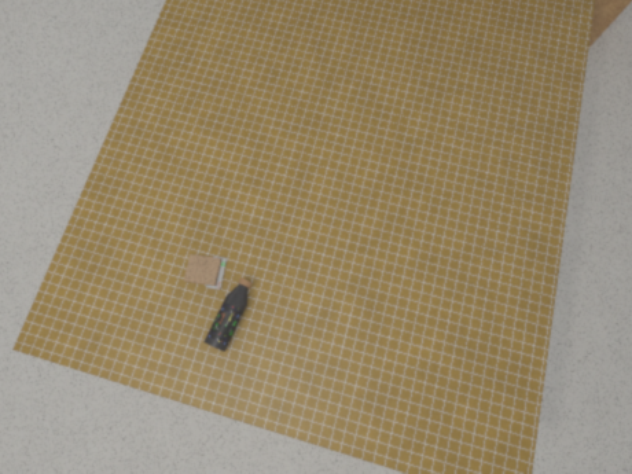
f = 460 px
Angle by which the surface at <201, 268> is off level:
11 deg
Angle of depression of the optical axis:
75 deg
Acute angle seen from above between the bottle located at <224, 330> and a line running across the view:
66 deg
